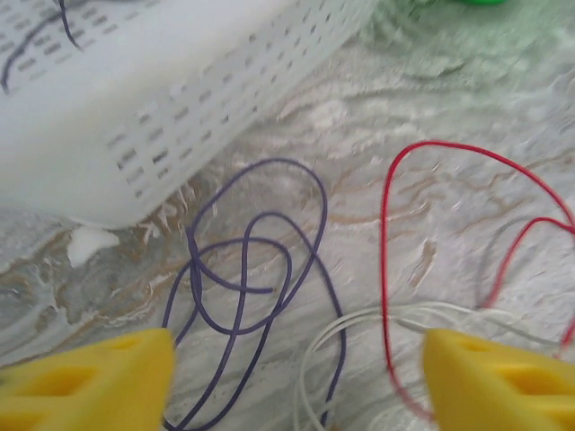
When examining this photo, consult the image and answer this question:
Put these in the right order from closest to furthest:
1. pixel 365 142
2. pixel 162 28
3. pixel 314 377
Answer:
pixel 162 28 → pixel 314 377 → pixel 365 142

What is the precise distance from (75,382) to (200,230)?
0.299 feet

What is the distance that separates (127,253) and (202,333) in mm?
49

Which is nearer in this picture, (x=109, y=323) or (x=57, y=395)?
(x=57, y=395)

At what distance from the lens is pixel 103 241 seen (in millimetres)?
155

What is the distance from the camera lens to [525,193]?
0.570 feet

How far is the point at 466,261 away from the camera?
0.516ft

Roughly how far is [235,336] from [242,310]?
1.0 centimetres

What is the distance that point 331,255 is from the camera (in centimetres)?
15.6

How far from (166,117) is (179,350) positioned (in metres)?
0.09

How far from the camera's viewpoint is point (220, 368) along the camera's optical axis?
135 millimetres

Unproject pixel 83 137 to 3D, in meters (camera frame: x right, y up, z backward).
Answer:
(-0.036, 0.014, -0.060)

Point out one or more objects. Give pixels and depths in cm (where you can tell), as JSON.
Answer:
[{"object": "red cable", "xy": [384, 269]}, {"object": "white cable", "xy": [359, 319]}, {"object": "white basket", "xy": [135, 90], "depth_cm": 6.1}, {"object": "purple cable", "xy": [259, 290]}]

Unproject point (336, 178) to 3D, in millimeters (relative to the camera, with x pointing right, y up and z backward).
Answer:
(22, 19, -173)

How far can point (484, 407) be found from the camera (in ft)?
0.21

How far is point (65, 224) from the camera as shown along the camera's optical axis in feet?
0.52

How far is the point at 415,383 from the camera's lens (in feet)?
0.45

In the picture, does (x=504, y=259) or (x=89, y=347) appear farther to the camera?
(x=504, y=259)
